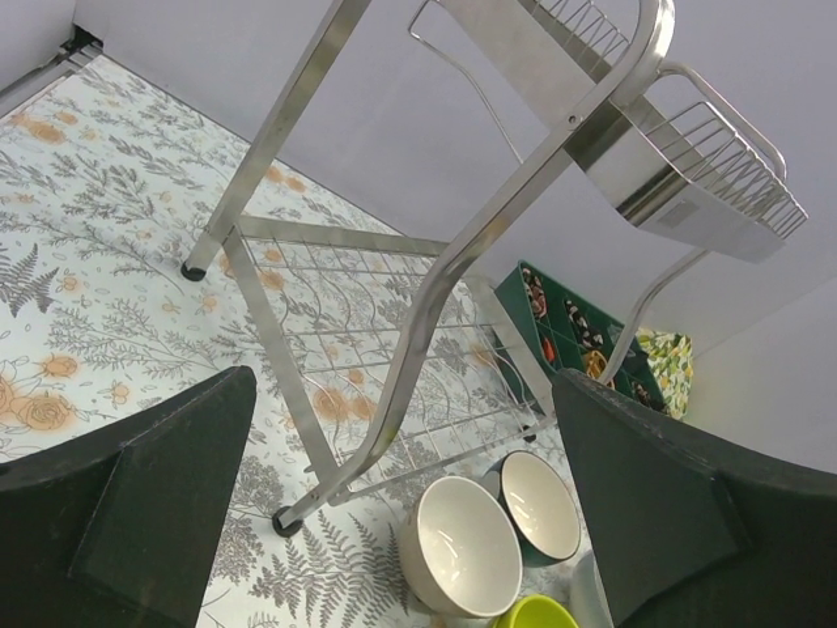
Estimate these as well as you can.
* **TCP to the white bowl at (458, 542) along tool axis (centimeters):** 7
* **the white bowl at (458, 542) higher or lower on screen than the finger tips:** lower
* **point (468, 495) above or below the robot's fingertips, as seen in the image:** below
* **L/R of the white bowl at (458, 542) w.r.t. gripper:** right
